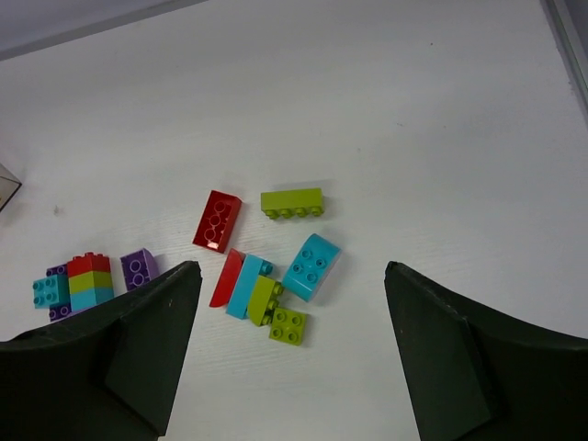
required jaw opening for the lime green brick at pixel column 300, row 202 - 2.5 centimeters
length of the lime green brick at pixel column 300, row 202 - 6.4 centimeters
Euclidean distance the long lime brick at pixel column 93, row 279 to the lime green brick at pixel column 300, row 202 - 24.4 centimeters
